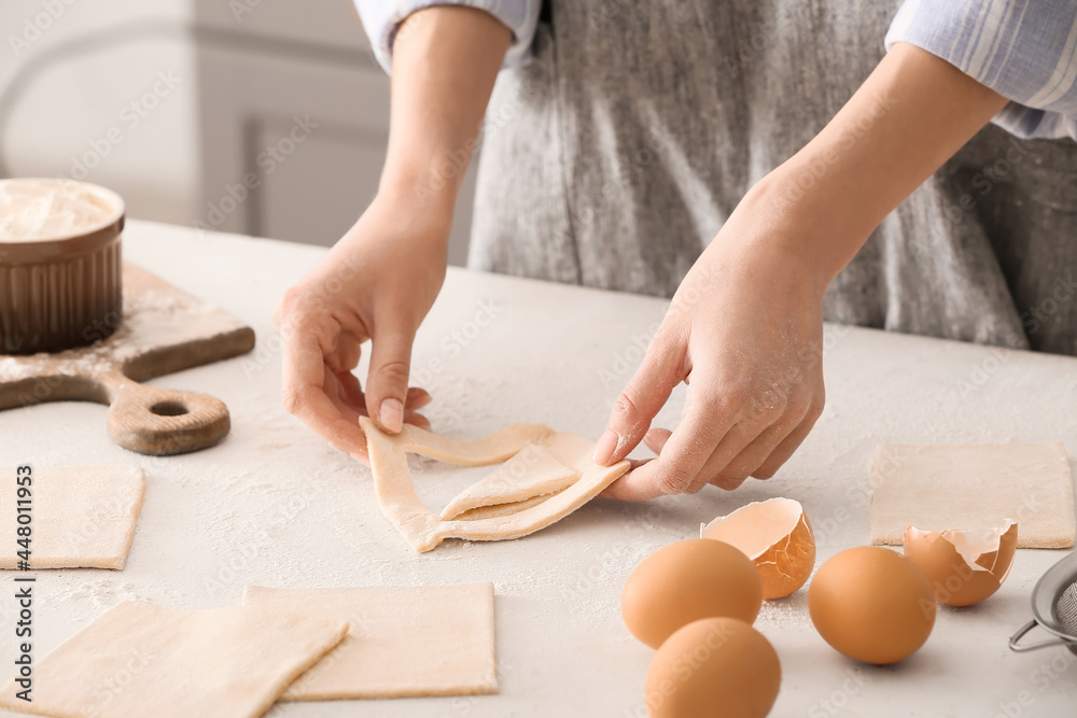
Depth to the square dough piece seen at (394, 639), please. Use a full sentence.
As far as I can tell, the square dough piece seen at (394, 639) is 24.6 inches from the camera.
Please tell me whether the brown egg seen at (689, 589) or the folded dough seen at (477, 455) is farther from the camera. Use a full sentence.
Between the folded dough seen at (477, 455) and the brown egg seen at (689, 589), the one that lies farther from the camera is the folded dough.
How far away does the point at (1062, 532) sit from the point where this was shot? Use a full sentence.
From the viewpoint of this photo, the point at (1062, 532) is 27.1 inches away.
